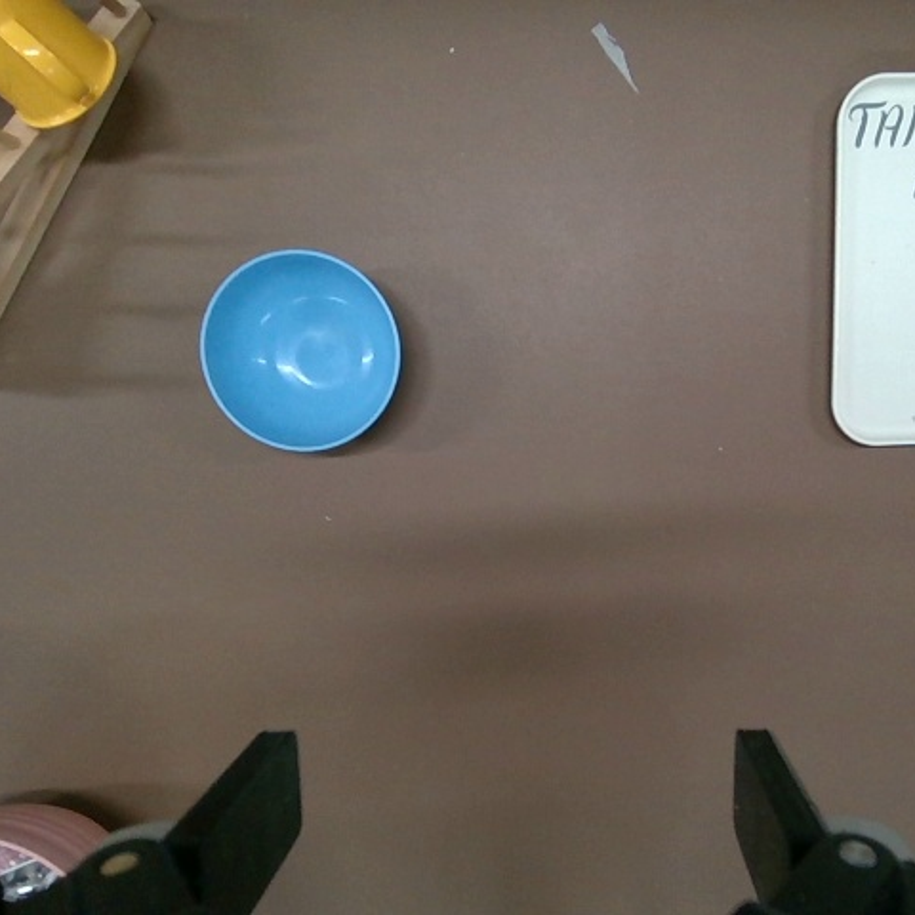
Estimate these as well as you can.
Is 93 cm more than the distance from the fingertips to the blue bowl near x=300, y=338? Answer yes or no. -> Yes.
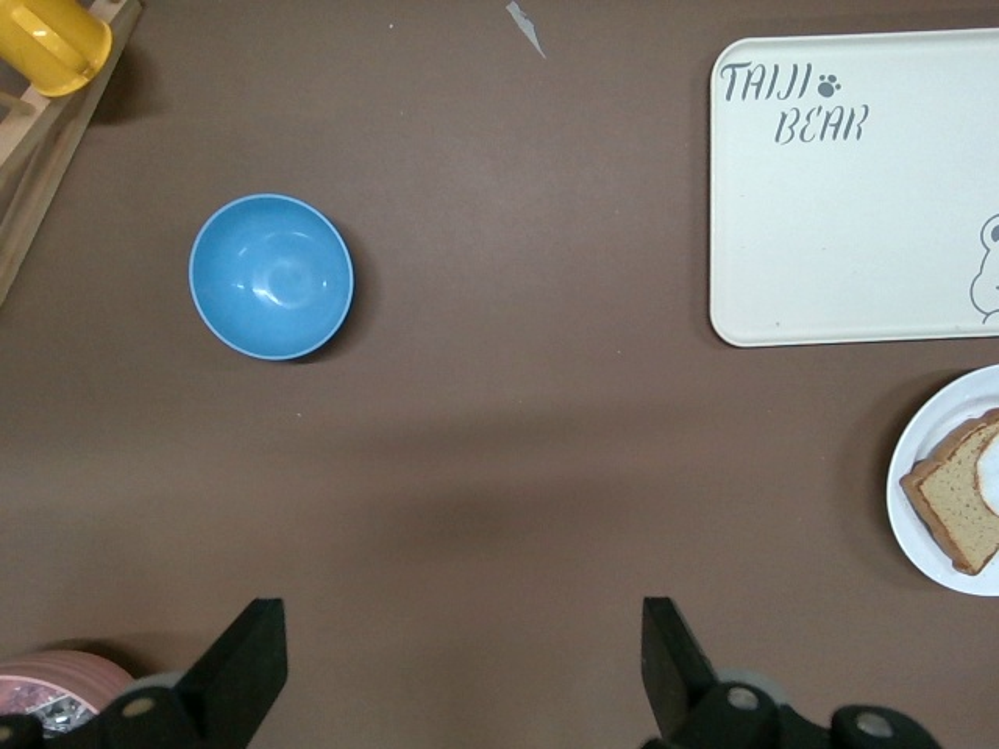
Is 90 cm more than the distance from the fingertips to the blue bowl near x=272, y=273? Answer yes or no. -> Yes.
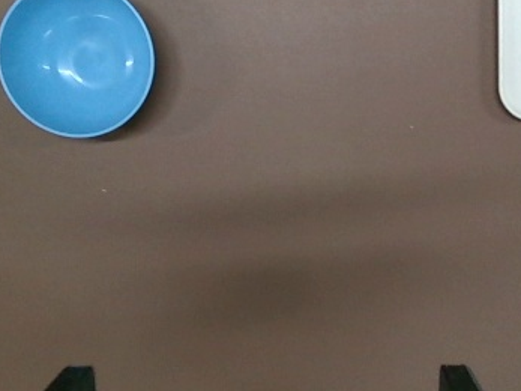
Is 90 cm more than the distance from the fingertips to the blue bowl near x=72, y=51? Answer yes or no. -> Yes.
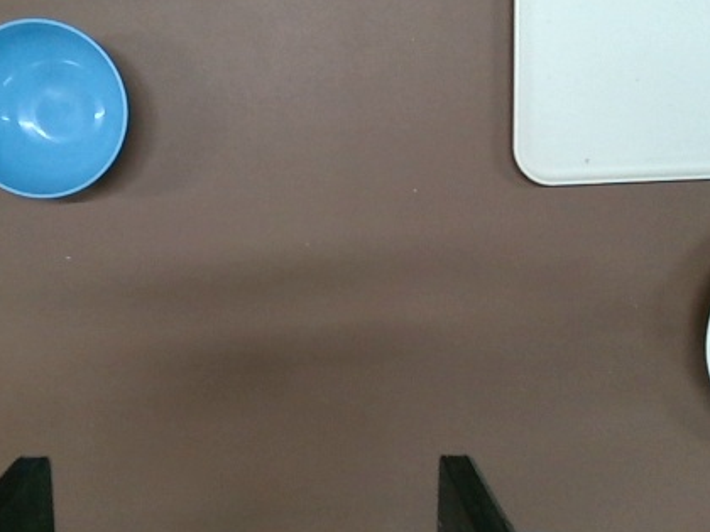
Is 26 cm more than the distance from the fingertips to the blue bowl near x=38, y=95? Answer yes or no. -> No.
